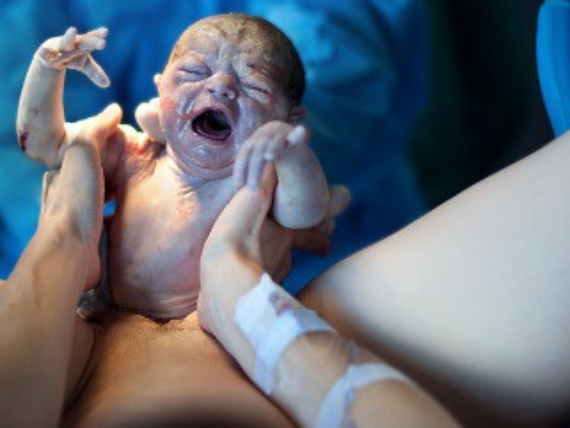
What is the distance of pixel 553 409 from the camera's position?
103 cm

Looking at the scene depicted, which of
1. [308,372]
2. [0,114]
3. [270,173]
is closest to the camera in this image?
[308,372]

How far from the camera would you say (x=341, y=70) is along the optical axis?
1572mm

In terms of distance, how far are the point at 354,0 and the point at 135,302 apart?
651 mm

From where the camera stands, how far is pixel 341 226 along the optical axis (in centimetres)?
161

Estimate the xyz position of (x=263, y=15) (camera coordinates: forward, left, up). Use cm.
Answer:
(164, 3, 25)

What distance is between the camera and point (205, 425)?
2.33 feet

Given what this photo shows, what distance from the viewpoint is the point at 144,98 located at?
1739 mm

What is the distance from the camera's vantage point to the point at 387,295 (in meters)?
1.06

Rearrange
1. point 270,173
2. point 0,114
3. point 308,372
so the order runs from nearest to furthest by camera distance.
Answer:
point 308,372
point 270,173
point 0,114

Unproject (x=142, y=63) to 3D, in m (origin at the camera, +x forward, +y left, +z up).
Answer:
(1.76, 0.19, 0.20)

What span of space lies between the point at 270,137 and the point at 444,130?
1243mm

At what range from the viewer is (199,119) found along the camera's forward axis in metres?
1.17

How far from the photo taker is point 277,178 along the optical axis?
111 centimetres

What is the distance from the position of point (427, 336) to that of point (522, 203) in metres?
0.13

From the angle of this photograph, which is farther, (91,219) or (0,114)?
(0,114)

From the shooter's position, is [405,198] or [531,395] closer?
[531,395]

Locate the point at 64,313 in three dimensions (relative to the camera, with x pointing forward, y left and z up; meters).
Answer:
(0.98, 0.17, -0.08)

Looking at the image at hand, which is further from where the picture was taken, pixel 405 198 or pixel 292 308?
pixel 405 198

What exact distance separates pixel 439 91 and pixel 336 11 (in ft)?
2.04

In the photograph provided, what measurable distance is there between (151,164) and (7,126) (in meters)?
0.52

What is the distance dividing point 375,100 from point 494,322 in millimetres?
630

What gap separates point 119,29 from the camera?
1746mm
